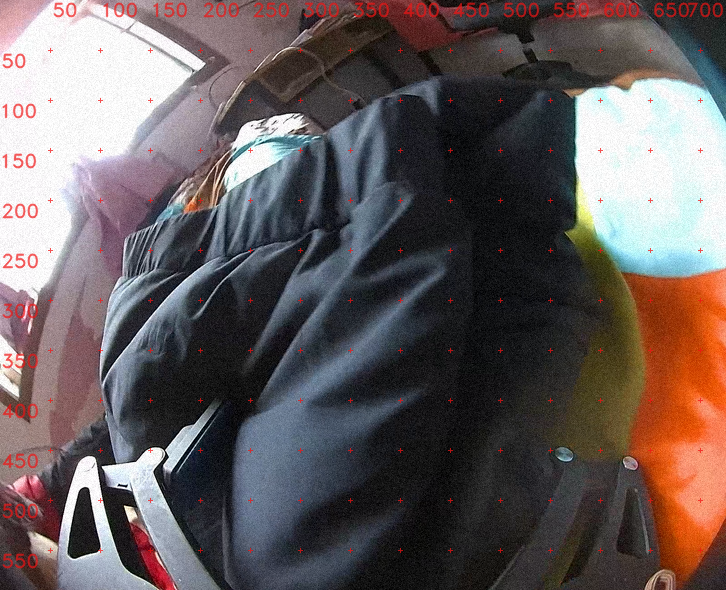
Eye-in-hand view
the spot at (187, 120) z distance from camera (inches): 29.7
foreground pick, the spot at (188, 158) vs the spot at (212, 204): spot at (212, 204)
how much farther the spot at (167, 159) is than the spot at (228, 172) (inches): 10.3
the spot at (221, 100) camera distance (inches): 31.5
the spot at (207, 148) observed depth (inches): 32.8
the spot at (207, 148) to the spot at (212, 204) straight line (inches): 21.9
